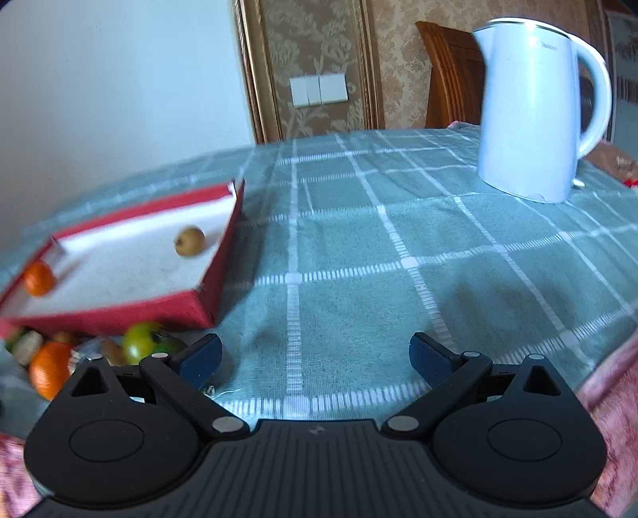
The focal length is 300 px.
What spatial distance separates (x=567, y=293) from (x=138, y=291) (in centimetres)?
36.5

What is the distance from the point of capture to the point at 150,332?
0.512ft

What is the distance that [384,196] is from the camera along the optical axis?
1.075 feet

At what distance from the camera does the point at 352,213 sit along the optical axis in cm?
30.2

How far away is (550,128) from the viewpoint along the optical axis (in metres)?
0.243

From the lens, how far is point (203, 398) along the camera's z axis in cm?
6.6

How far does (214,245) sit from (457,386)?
0.833ft

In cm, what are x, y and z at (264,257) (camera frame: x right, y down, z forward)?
(-4.5, -0.7, 25.5)

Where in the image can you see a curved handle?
[602, 94]

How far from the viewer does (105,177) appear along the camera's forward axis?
770 millimetres

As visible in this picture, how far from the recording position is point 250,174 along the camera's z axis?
17.72 inches

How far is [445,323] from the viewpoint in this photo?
17.3 cm

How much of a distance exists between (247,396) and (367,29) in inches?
39.84

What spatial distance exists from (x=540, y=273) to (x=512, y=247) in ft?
0.130

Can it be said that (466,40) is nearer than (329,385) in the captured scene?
No

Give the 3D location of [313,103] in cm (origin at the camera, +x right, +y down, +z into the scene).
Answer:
(-0.8, -48.8, 80.3)

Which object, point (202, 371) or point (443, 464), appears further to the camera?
point (202, 371)

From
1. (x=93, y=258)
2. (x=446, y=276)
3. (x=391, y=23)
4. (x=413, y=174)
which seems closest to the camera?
(x=446, y=276)
